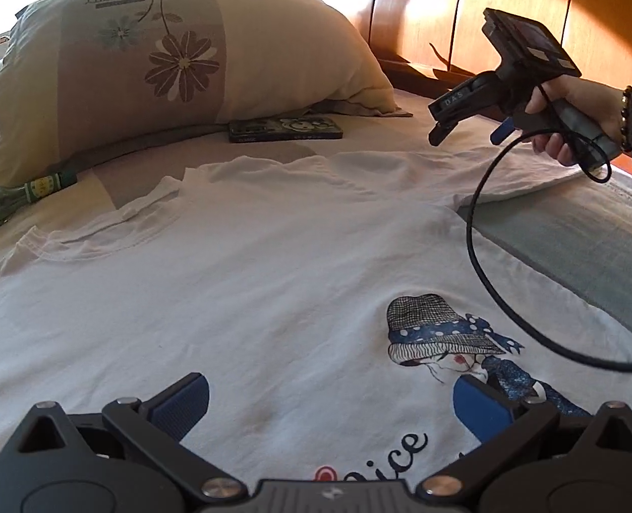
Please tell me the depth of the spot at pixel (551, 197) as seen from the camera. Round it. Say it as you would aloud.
Fifteen inches
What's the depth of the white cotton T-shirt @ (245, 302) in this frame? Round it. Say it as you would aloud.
Nine inches
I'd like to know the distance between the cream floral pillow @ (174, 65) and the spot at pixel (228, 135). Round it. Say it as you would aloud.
Five inches
